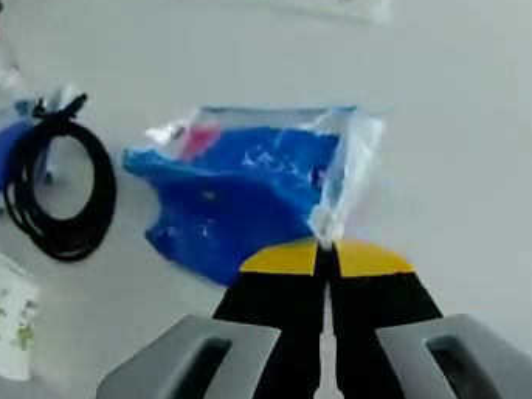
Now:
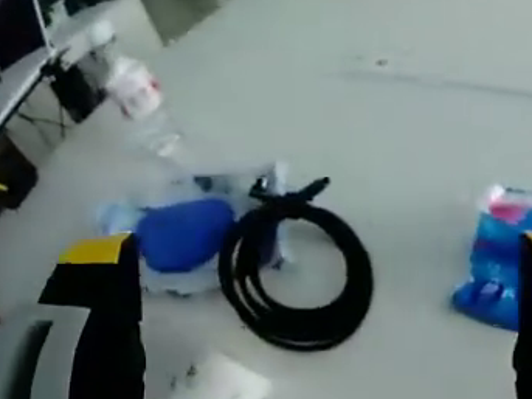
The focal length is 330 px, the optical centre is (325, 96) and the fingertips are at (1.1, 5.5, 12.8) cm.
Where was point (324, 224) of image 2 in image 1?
[83, 139]
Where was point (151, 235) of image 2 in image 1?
out of view
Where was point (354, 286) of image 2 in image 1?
[95, 198]
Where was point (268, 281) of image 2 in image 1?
[40, 195]
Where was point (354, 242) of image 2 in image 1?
[103, 156]
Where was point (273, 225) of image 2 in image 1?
[47, 143]
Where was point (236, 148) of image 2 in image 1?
[57, 74]
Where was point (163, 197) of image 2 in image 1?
out of view
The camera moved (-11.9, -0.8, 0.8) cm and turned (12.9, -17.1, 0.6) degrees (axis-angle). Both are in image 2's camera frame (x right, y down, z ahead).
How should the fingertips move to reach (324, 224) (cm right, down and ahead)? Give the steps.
Match in image 1: (83, 139)
Lens distortion: too large to triangulate
Estimated depth ≈ 21.9 cm
Right of the camera ≈ -0.1 cm
Down from the camera ≈ 8.9 cm
From the fingertips = (right, down, depth) - fingertips = (-0.1, 8.9, 21.9) - (1.1, 5.5, 12.8) = (-1.2, 3.4, 9.1) cm
Between the fingers? no
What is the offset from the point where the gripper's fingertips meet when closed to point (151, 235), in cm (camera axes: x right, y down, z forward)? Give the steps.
Match in image 1: out of view, so can't triangulate
Estimated depth ≈ 25.7 cm
Right of the camera ≈ -16.3 cm
Down from the camera ≈ 12.9 cm
From the fingertips = (right, down, depth) - fingertips = (-16.3, 12.9, 25.7) - (1.1, 5.5, 12.8) = (-17.4, 7.4, 12.9) cm
Between the fingers? no
